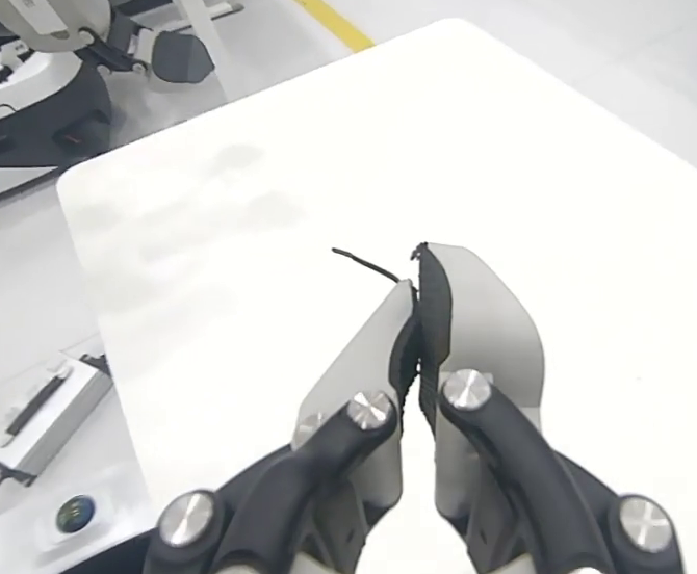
Operator: What's the depth to pixel (687, 25)? A rough figure will do.
Robot: 1.5 m
Operator: Say the depth of pixel (293, 277). A rough figure will do.
Robot: 0.5 m
Operator: Determine whether pixel (74, 512) or pixel (231, 83) is closer to the camera.
Robot: pixel (74, 512)
Operator: Which is at less depth: pixel (540, 21) or pixel (605, 470)?
Robot: pixel (605, 470)
Operator: Any idea how far pixel (540, 21) is from pixel (687, 25)? A rough figure will do.
Robot: 0.5 m
